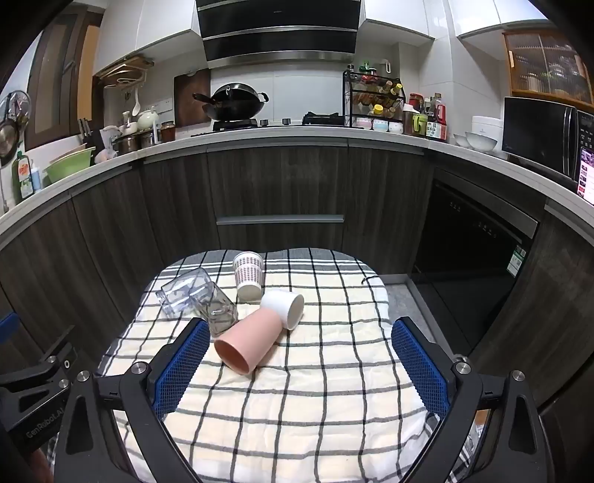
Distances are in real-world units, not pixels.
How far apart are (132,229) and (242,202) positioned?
55.3 centimetres

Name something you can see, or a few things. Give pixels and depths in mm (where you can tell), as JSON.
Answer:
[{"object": "wok", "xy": [238, 100], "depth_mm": 869}, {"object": "blue-tinted clear glass", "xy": [183, 291]}, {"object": "patterned paper cup", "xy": [250, 275], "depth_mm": 473}, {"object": "pink cup", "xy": [248, 343], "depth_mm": 312}, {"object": "checked cloth", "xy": [297, 401], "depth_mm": 288}, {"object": "dishwasher", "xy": [479, 238], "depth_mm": 597}]

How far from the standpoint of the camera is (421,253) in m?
1.04

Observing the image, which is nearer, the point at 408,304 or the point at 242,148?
the point at 242,148

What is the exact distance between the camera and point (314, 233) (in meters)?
1.06

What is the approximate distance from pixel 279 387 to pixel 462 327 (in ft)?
2.45

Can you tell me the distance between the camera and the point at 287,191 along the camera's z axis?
955 mm

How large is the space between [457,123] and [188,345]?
1225mm

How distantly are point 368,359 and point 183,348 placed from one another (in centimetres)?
34.5

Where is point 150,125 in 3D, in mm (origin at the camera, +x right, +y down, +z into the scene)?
(-967, -838, 1056)

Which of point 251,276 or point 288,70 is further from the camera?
point 288,70

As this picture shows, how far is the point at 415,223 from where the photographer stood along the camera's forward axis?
3.362 ft

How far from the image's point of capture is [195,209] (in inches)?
38.73

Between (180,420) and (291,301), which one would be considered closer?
(180,420)

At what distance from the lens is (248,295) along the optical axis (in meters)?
0.47

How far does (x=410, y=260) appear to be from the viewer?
1.14 m

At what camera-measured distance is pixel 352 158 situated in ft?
2.88

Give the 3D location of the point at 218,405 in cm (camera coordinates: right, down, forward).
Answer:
(-12.2, 22.4, 27.3)
